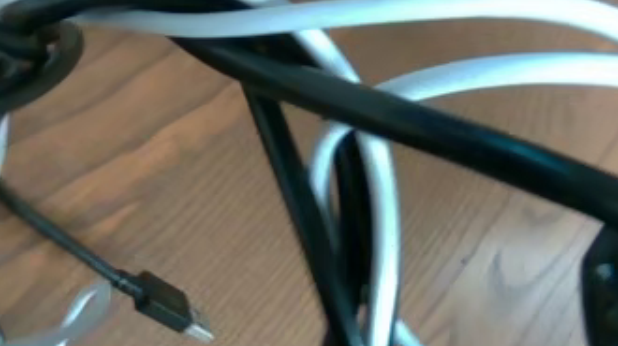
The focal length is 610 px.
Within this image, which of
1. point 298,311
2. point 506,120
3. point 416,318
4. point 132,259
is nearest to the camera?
point 132,259

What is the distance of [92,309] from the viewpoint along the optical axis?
238mm

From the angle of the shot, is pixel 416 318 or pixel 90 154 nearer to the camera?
pixel 90 154

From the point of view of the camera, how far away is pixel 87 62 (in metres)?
0.276

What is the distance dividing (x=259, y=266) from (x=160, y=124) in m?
0.084

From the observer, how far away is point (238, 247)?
29.6 cm

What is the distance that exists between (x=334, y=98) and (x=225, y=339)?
0.712 feet

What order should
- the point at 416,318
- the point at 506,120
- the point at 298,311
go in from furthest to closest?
the point at 506,120
the point at 416,318
the point at 298,311

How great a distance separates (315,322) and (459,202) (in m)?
0.153

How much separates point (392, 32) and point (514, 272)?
0.186 meters

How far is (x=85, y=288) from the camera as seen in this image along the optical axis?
0.802 ft

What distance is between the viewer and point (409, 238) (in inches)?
14.70

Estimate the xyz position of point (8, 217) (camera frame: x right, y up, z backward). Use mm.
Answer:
(-119, -18, -234)

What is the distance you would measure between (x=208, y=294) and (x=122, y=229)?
0.050 meters

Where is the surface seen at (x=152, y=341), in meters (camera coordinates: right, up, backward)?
(-0.068, -0.073, -0.254)

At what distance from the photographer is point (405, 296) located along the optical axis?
14.08 inches

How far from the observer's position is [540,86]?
1.727 ft

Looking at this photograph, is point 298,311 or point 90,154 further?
point 298,311

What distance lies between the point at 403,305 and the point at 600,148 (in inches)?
12.11

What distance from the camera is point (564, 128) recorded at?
1.746 feet

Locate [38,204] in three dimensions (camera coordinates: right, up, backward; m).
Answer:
(-0.111, -0.013, -0.243)

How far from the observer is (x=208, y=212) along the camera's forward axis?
292 millimetres

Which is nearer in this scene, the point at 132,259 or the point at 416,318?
the point at 132,259
